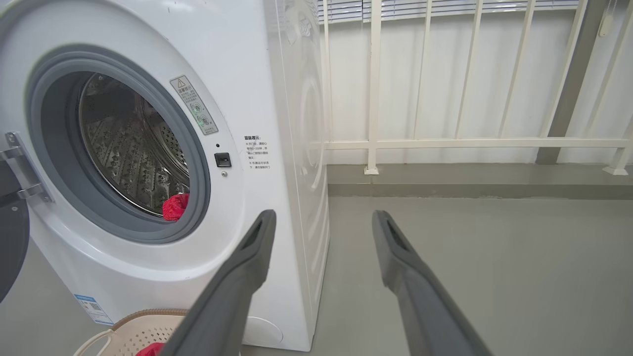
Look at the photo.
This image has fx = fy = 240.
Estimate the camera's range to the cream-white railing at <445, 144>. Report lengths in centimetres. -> 121.9 centimetres
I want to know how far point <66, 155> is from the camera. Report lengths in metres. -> 0.458 metres
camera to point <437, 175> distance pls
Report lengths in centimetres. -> 123.4 centimetres
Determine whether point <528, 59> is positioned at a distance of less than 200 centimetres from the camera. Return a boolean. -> true
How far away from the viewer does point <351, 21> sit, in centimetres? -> 112.5 centimetres
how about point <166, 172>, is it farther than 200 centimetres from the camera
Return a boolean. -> false
